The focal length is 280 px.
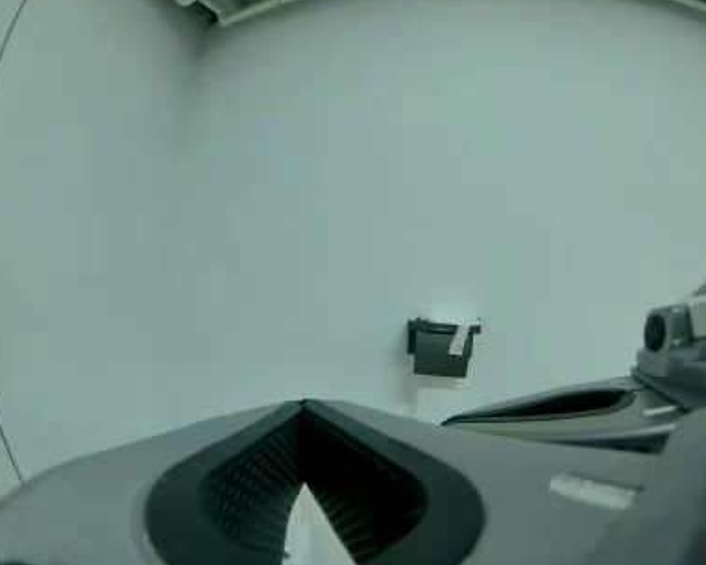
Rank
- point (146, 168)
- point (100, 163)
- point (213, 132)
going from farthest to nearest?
1. point (213, 132)
2. point (146, 168)
3. point (100, 163)

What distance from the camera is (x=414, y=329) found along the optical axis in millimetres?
711

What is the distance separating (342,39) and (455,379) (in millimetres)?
1304

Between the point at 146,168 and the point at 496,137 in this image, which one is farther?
the point at 146,168

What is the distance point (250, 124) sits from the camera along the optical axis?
3.238 ft

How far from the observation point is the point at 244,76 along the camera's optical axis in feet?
3.35

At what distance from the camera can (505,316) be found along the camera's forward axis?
2.477 feet

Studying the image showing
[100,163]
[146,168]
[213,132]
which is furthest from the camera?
[213,132]

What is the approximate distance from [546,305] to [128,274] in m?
1.41

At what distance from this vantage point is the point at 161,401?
0.96 meters

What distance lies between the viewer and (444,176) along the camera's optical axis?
0.82 m

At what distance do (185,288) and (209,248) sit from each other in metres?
0.20

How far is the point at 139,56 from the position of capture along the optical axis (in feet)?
2.50

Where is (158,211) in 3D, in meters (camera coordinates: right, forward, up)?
(-0.828, 0.988, 0.309)

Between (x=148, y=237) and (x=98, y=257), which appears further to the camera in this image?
(x=148, y=237)

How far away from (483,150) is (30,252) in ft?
4.68

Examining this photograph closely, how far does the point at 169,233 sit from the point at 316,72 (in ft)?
3.04

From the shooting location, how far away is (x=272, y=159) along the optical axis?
94.8 cm

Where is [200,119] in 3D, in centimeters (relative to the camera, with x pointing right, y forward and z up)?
(-68.5, 105.4, 77.8)

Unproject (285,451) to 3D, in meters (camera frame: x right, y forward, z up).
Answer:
(-0.023, 0.093, -0.064)

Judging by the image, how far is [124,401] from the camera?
32.49 inches

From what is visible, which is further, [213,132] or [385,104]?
[213,132]

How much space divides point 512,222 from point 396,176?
1.207ft
